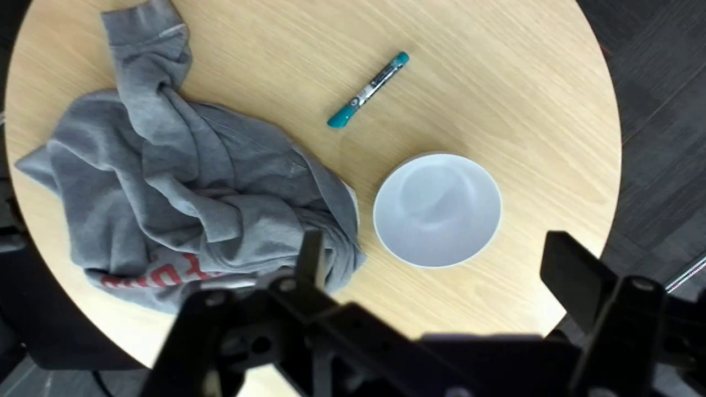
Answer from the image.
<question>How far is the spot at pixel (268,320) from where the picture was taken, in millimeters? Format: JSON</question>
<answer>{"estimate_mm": 111}</answer>
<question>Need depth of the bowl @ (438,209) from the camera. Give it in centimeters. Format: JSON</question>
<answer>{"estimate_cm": 58.9}</answer>
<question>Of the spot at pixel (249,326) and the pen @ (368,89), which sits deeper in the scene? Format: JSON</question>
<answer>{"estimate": "pen @ (368,89)"}</answer>
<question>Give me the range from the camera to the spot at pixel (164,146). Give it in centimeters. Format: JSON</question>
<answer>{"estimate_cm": 52.5}</answer>
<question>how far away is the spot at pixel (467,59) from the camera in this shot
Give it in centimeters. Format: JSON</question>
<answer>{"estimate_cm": 51.8}</answer>
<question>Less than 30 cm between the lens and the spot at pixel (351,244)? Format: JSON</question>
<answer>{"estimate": false}</answer>
